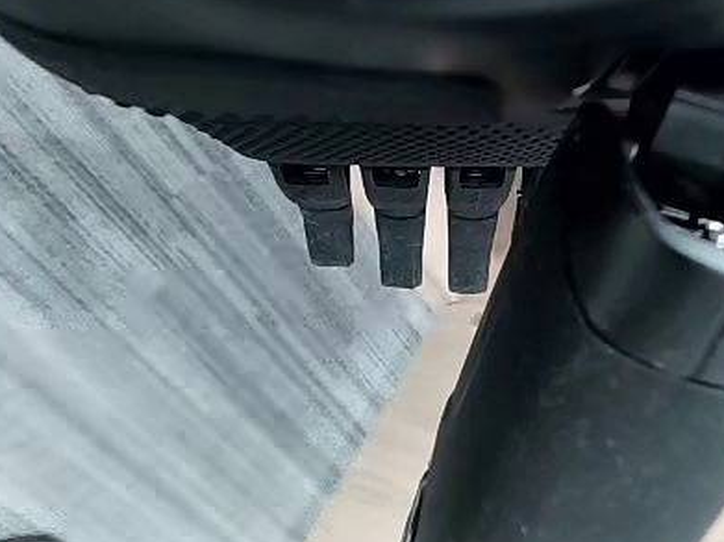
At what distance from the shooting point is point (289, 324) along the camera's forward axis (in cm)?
74.4

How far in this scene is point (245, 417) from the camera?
71.9cm

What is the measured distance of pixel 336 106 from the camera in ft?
0.212

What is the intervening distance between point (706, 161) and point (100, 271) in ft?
2.155

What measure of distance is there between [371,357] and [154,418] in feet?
0.920

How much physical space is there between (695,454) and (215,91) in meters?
0.067

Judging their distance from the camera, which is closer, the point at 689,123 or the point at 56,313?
the point at 689,123

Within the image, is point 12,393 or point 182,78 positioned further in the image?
point 12,393

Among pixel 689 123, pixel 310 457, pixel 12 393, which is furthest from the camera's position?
pixel 310 457

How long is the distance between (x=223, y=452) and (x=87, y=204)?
1.039ft

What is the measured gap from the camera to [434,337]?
77.3 cm

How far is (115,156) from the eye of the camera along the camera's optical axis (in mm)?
637

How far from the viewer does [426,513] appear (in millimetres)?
83

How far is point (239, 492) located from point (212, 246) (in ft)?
0.983

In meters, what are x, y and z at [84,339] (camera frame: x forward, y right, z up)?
(0.629, -0.280, -0.069)

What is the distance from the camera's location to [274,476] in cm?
74.0

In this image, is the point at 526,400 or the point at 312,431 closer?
the point at 526,400

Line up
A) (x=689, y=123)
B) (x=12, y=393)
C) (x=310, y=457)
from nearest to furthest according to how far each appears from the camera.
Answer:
(x=689, y=123), (x=12, y=393), (x=310, y=457)

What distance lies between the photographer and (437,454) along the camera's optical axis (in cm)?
8.1

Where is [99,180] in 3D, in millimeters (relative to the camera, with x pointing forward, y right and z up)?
(630, -268, 95)

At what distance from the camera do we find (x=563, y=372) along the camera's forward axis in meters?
0.060

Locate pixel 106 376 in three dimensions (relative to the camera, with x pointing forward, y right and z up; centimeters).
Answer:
(64.1, -26.3, -11.0)

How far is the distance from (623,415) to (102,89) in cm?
6.9
